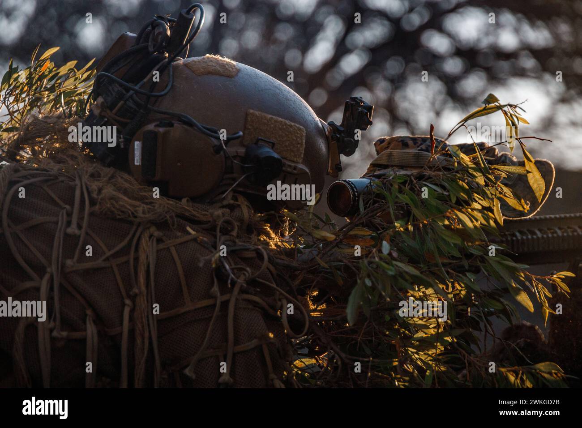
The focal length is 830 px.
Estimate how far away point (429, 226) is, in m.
0.863
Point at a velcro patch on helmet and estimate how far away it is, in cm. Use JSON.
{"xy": [276, 134], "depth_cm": 92.9}
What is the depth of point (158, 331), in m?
0.788
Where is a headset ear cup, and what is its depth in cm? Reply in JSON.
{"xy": [176, 159], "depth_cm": 86.8}
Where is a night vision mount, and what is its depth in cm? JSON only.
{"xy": [348, 131], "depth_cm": 101.5}
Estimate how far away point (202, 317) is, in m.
0.788
